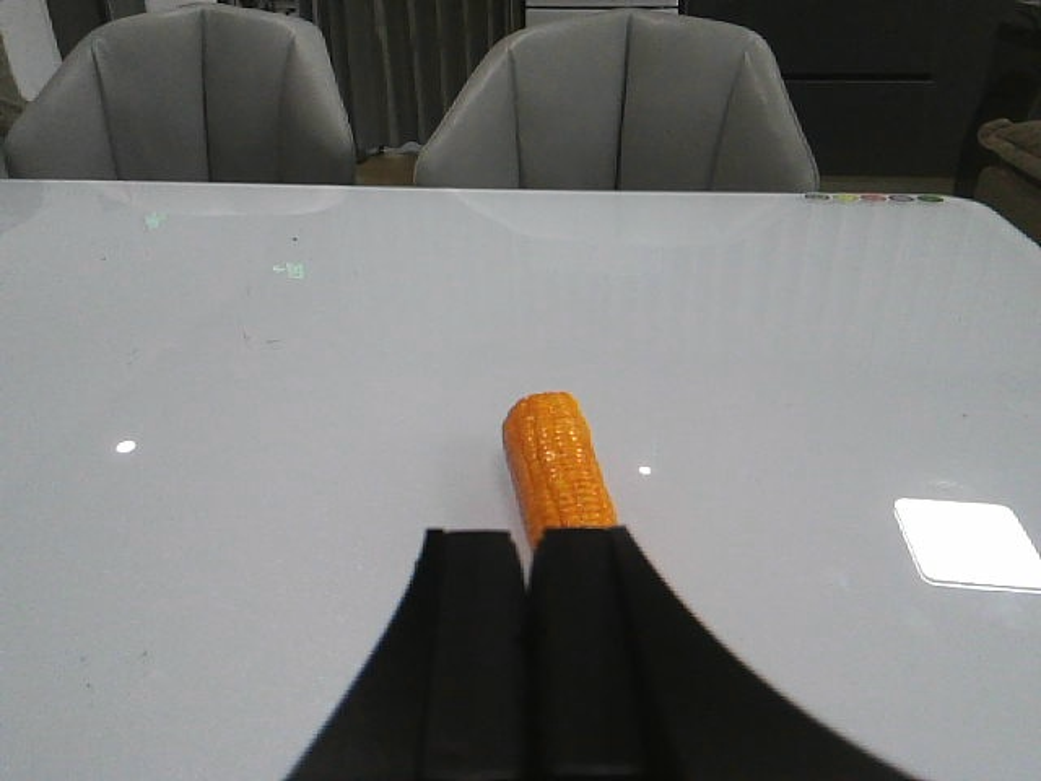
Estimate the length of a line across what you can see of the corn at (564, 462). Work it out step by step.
Actual size ≈ 4.0 cm
Edges: (512, 477), (594, 454)
Size in the image = √((594 - 512)² + (477 - 454)²) = 85 px
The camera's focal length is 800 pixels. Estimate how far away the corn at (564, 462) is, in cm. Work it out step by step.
Distance = focal length × actual size / size in the image = 800 × 4.0 / 85 = 37.6 cm
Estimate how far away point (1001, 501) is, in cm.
39.8
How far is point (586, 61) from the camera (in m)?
1.00
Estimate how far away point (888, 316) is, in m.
0.58
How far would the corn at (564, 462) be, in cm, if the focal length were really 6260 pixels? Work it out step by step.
Distance = focal length × actual size / size in the image = 6260 × 4.0 / 85 = 294.6 cm
